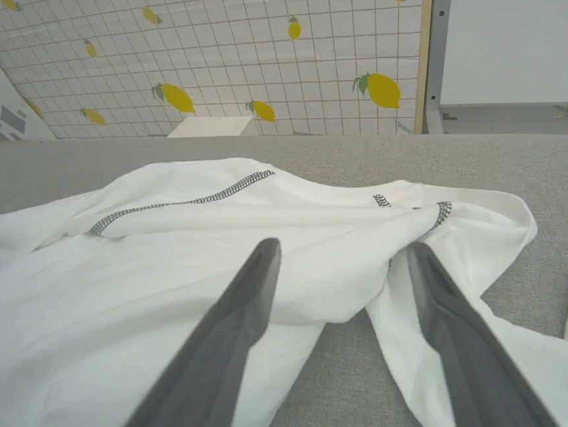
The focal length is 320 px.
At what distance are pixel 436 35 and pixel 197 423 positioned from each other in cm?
98.7

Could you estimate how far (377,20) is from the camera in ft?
2.247

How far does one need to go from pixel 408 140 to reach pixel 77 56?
1029 mm

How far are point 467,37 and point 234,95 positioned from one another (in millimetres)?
646

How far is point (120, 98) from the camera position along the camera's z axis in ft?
3.448

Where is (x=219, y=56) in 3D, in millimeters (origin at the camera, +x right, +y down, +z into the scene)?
(-160, -400, 861)

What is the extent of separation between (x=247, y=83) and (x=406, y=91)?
41.7 cm

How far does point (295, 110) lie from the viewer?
0.899m

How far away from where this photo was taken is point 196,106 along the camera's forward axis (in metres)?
0.989

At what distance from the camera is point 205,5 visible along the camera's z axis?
2.571 feet

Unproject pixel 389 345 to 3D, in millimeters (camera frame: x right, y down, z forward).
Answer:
(58, 73, 171)

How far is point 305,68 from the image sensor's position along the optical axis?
809 mm

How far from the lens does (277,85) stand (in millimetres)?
866

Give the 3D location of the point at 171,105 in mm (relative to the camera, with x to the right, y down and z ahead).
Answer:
(-327, -318, 1016)

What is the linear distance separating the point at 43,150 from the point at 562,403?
629mm

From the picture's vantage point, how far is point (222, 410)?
6.7cm

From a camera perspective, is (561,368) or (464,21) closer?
(561,368)

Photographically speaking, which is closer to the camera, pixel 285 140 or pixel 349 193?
pixel 349 193

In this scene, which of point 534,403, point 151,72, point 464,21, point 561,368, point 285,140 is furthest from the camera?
point 151,72

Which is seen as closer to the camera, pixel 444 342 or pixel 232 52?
pixel 444 342

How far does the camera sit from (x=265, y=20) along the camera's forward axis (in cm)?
76.3

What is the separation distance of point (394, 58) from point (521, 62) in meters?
0.394

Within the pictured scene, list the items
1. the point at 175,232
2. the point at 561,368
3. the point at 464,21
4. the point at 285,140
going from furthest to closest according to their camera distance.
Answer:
the point at 464,21, the point at 285,140, the point at 175,232, the point at 561,368
